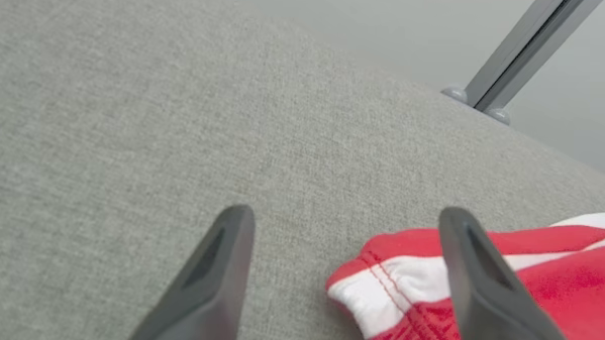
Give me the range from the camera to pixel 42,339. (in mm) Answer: 129 mm.
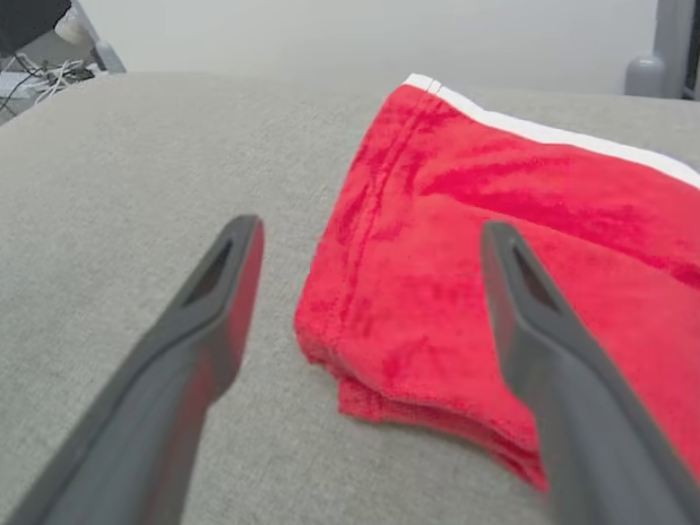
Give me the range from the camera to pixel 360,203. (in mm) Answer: 227 mm.
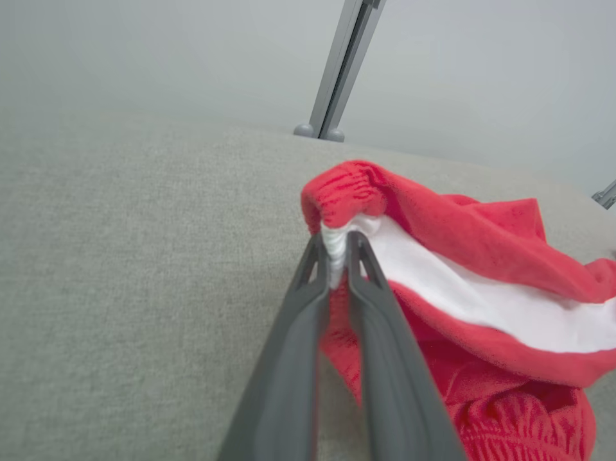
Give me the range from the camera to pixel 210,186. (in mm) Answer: 240 mm.
